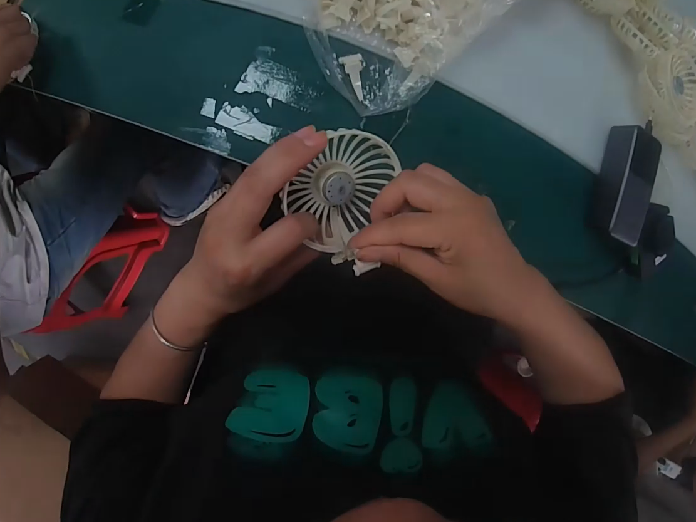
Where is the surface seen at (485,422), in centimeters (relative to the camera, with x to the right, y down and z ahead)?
(9.8, 11.6, 24.6)

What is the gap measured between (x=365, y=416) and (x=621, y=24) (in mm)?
492

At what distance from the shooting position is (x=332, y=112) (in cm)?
33.4

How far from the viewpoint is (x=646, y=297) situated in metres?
0.387

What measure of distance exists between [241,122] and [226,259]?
0.519ft

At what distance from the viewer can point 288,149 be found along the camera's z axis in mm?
226

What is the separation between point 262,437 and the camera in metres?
0.227

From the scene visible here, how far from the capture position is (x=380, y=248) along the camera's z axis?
0.255m

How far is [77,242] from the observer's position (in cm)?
50.5

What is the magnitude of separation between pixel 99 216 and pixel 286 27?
41.5 centimetres

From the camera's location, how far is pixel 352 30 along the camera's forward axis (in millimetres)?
317

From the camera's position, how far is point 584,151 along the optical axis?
36.3 centimetres

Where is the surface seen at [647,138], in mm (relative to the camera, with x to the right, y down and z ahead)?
(327, -132, 310)

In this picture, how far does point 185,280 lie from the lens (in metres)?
0.281

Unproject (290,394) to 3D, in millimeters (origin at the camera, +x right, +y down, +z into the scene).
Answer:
(-40, 92, 253)
